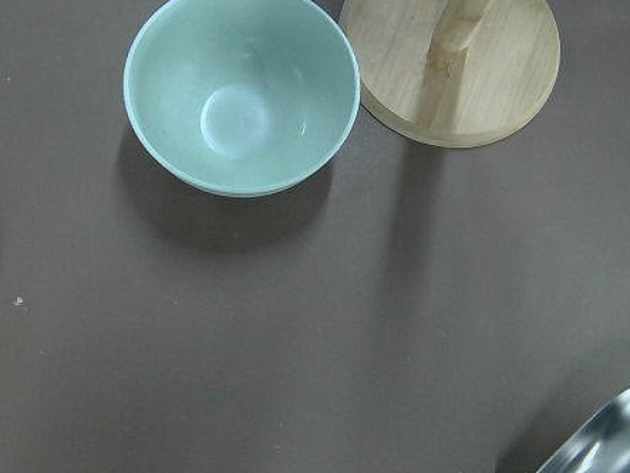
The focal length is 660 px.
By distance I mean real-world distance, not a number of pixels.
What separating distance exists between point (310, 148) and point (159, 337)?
143 millimetres

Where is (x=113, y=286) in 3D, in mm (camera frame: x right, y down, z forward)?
(-121, 30, 390)

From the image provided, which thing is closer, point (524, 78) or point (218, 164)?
point (218, 164)

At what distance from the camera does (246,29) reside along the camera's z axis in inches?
15.95

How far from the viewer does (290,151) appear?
1.316 feet

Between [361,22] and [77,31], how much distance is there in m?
0.19

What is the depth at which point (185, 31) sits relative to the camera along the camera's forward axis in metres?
0.39

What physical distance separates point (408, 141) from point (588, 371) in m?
0.18

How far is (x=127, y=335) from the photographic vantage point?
384 millimetres

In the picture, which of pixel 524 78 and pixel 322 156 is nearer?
pixel 322 156

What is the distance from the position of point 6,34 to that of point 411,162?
11.06 inches

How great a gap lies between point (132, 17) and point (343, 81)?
6.22 inches

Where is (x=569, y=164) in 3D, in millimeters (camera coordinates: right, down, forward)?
(166, -48, 439)

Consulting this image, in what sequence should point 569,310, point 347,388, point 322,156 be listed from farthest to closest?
point 569,310, point 347,388, point 322,156

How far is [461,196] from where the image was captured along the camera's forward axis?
426 mm

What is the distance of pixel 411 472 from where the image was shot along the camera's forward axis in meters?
0.38

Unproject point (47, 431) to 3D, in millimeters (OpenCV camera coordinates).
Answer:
(-151, 110, 366)

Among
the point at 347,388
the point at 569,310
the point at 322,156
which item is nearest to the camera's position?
the point at 322,156

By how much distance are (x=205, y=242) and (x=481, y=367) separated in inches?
7.16

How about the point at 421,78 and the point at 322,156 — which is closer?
the point at 322,156

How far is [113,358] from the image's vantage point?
0.38 meters

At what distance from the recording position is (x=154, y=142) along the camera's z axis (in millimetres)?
365

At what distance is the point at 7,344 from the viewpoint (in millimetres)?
375
